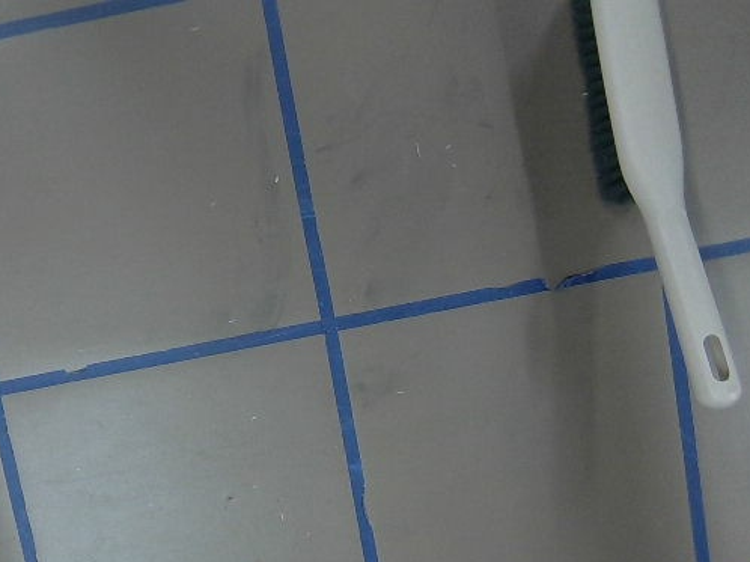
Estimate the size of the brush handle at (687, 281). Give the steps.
Actual span ≈ 12.3 cm
Endpoints: (667, 209), (722, 407)
Apparent span = √((722 - 667)² + (407 - 209)²) = 205 px
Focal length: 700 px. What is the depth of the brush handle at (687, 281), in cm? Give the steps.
Distance = focal length × actual span / apparent span = 700 × 12.3 / 205 = 42.0 cm
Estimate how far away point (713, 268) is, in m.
0.485
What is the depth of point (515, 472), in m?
0.501
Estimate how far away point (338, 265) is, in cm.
48.6
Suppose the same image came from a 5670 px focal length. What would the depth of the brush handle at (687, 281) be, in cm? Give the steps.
Distance = focal length × actual span / apparent span = 5670 × 12.3 / 205 = 340.2 cm
